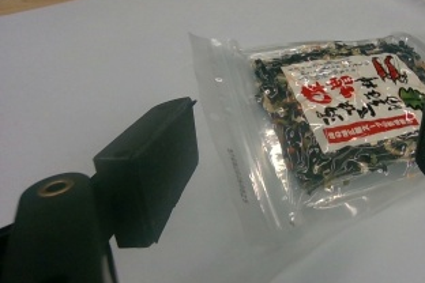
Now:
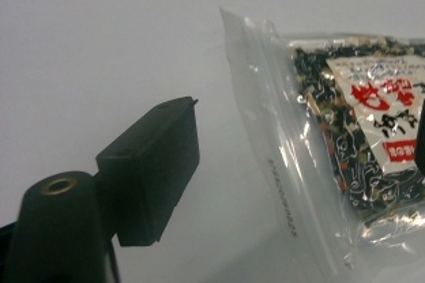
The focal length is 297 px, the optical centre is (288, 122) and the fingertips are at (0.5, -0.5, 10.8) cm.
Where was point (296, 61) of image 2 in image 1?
[255, 71]
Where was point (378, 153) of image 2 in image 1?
[319, 137]
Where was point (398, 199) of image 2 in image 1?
[334, 171]
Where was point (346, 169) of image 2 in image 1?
[293, 152]
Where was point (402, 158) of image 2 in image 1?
[339, 140]
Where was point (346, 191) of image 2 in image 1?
[292, 168]
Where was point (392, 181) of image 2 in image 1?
[329, 158]
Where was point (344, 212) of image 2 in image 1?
[290, 185]
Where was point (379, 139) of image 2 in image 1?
[320, 126]
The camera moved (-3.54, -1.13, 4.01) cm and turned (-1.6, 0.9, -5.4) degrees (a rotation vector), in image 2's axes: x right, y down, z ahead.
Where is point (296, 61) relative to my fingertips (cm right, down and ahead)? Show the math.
Match in image 1: (255, 71)
Lens distortion: small
Without the rotation = (255, 71) rotated by (1.6, -0.9, 5.4) degrees = (255, 59)
Disparity in x = 255 - 296 = -41 px
Pixels from centre = 255 - 288 = -33 px
Depth = (focal length * move right - pixels from centre * move ahead) / disparity = (297 * (-3.54) - (-33) * 4.01) / (-41) = (-1051.38 - (-132.33)) / (-41) = -919.05 / (-41) = 22.4 cm
Right of the camera = (x - centre x) * depth / focal length = (296 - 288) * 22.4 / 297 = 0.6 cm
Down from the camera = (y - centre y) * depth / focal length = (61 - 122) * 22.4 / 297 = -4.6 cm
Offset = (right, down, depth) - fingertips = (0.6, -4.6, 22.4) - (0.5, -0.5, 10.8) = (0.1, -4.1, 11.6) cm
Between the fingers? no
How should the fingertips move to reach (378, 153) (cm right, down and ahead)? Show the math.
Match in image 1: (319, 137)
Lens distortion: small
Without the rotation = (319, 137) rotated by (1.6, -0.9, 5.4) degrees = (313, 131)
Disparity in x = 313 - 378 = -65 px
Pixels from centre = 313 - 288 = 25 px
Depth = (focal length * move right - pixels from centre * move ahead) / disparity = (297 * (-3.54) - 25 * 4.01) / (-65) = (-1051.38 - 100.25) / (-65) = -1151.63 / (-65) = 17.7 cm
Right of the camera = (x - centre x) * depth / focal length = (378 - 288) * 17.7 / 297 = 5.4 cm
Down from the camera = (y - centre y) * depth / focal length = (153 - 122) * 17.7 / 297 = 1.8 cm
Offset = (right, down, depth) - fingertips = (5.4, 1.8, 17.7) - (0.5, -0.5, 10.8) = (4.9, 2.3, 6.9) cm
Between the fingers? no
